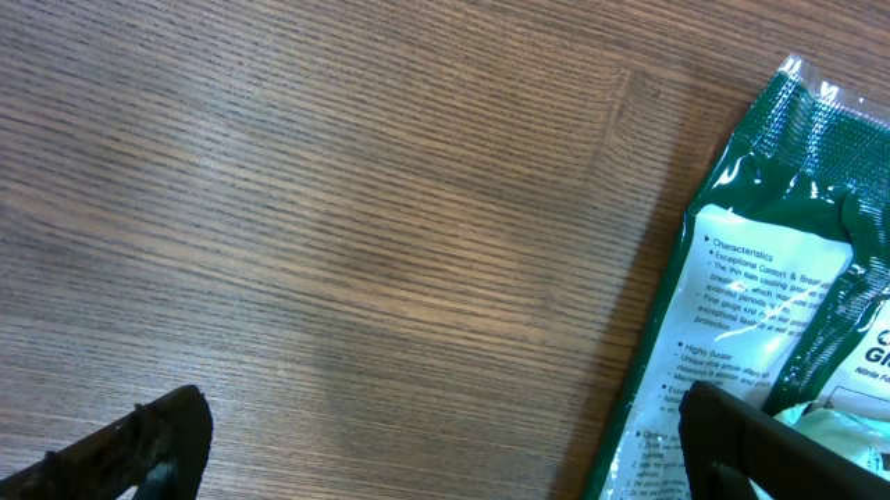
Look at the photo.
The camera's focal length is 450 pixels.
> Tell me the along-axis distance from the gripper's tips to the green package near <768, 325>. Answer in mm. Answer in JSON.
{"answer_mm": 50}
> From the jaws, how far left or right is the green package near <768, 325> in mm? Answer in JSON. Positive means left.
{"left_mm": -106}
